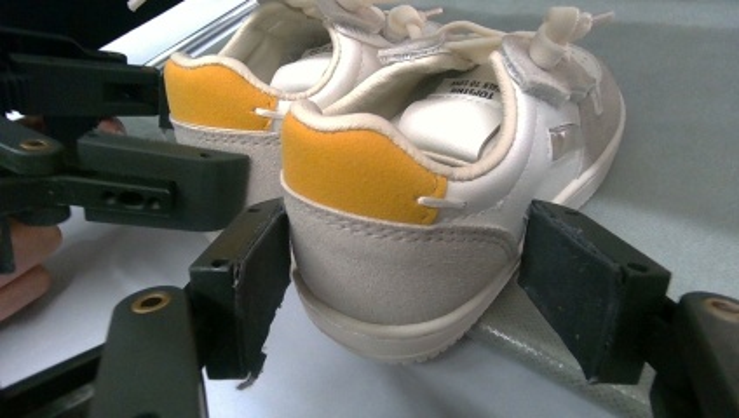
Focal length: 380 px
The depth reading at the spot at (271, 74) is 5.6 inches.
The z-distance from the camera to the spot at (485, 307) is 4.1 inches.
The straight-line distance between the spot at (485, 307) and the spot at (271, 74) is 4.4 inches.
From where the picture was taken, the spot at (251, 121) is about 4.1 inches away.
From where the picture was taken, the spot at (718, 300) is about 2.4 inches away.
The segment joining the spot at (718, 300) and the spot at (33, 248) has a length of 8.2 inches.
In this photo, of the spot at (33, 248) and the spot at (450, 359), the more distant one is the spot at (33, 248).
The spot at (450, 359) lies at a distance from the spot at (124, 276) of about 5.8 inches.
